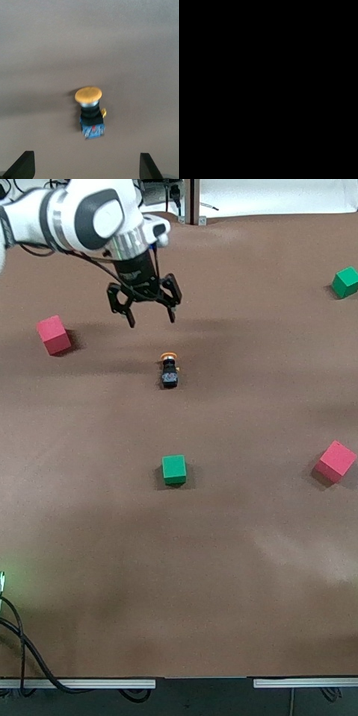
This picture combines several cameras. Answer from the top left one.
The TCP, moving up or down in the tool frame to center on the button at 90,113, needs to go 2.6 cm up.
